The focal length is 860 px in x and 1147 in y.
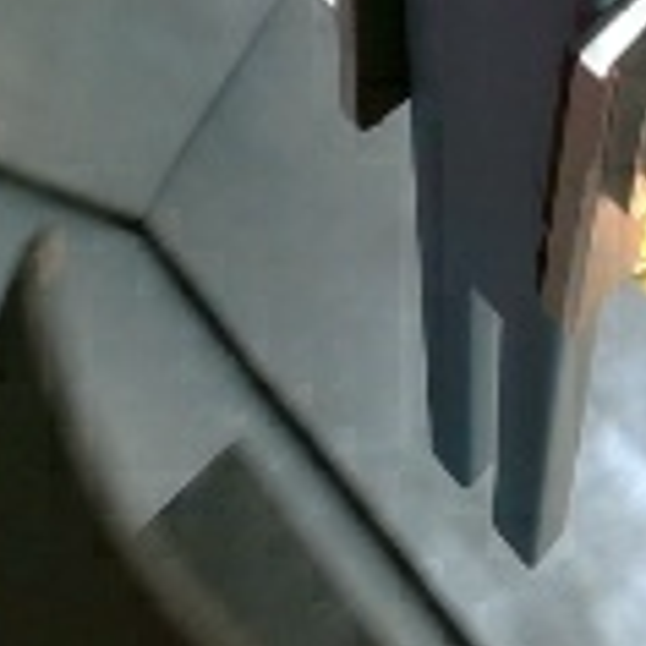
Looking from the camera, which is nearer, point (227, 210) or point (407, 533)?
point (407, 533)

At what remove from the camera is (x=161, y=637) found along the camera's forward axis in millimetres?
167

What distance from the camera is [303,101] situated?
56.0 cm

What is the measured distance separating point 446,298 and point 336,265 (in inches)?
11.97

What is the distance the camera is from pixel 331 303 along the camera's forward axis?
47.0cm

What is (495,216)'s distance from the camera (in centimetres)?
15.3

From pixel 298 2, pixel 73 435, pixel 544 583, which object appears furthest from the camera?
pixel 298 2

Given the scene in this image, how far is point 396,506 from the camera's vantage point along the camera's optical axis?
403 millimetres

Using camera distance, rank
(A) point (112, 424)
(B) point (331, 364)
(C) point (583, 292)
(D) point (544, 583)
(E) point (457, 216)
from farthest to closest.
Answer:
(B) point (331, 364) > (D) point (544, 583) > (A) point (112, 424) > (E) point (457, 216) > (C) point (583, 292)

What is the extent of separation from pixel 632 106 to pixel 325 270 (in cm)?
38.0

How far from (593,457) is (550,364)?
0.270 metres

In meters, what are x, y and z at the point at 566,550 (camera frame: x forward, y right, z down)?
(0.388, 0.114, 0.079)

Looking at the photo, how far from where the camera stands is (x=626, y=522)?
39.4 cm

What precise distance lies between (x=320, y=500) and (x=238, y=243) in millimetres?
141

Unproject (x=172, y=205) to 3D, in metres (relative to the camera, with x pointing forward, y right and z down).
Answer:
(0.514, -0.086, -0.051)

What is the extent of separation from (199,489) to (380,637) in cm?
7.1

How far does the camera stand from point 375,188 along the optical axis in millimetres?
517

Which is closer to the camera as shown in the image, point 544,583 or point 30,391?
point 30,391

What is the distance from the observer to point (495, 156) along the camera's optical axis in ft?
0.474

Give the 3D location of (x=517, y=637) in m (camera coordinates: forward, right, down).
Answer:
(0.366, 0.085, 0.103)

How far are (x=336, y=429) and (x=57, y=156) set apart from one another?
181 mm

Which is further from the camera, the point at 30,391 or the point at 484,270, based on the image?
the point at 30,391

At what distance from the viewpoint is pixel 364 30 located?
14.3 cm
